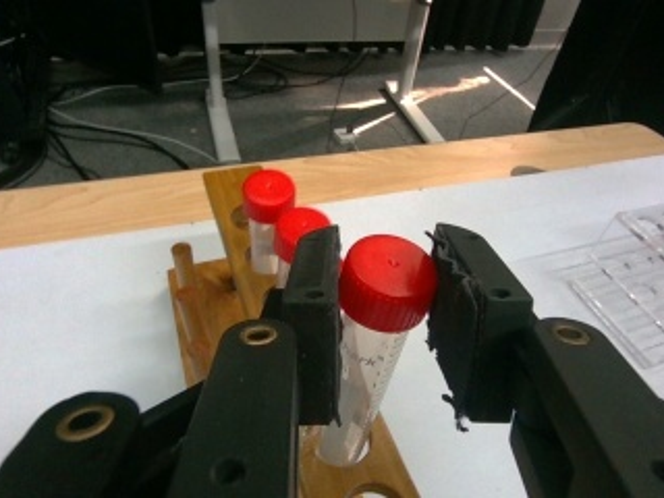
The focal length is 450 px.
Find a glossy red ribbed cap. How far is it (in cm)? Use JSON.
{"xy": [299, 220], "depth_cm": 16.4}
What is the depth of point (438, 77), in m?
2.071
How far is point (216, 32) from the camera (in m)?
1.454
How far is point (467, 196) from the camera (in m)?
0.412
